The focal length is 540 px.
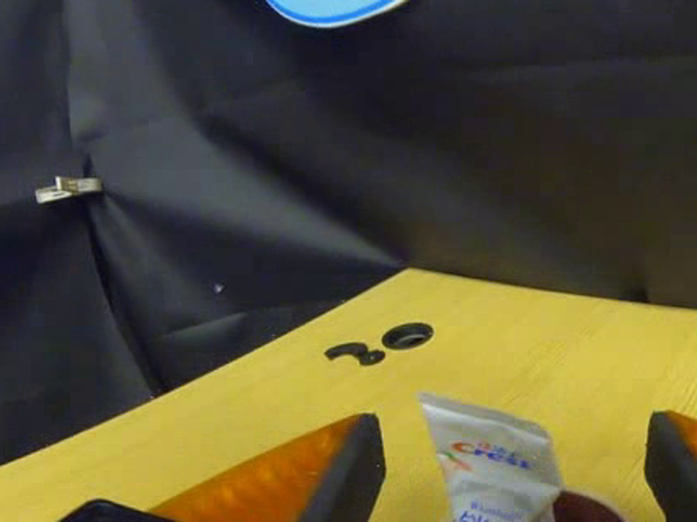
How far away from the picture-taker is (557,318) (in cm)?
48.8

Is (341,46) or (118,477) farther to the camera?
(341,46)

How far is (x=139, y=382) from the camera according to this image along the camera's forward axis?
952mm

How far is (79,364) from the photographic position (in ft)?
2.83

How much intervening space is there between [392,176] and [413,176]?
0.098 ft

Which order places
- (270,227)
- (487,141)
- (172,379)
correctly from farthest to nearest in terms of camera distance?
(172,379)
(270,227)
(487,141)

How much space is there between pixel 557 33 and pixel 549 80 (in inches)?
1.76

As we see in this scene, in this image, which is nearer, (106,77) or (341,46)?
(341,46)

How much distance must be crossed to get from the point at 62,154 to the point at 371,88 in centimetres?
59.6

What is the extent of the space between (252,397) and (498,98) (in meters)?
0.39

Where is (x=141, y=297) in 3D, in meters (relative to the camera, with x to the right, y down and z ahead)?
(-0.372, 0.081, 0.884)

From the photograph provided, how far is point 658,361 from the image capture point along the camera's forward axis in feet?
1.22

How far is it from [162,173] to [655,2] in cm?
71.1

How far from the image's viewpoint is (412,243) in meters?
0.62

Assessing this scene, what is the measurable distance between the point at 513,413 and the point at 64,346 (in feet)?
2.60

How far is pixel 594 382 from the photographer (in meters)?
0.39

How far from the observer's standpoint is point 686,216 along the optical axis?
0.34 meters

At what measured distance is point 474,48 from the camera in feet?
1.24

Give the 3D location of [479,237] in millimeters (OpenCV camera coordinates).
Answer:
(135, -27, 533)

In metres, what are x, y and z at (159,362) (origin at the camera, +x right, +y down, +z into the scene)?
(-0.361, 0.218, 0.925)

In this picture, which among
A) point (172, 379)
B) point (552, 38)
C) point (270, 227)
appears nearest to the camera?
point (552, 38)

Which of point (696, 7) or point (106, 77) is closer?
point (696, 7)

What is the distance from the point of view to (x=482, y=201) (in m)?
0.49
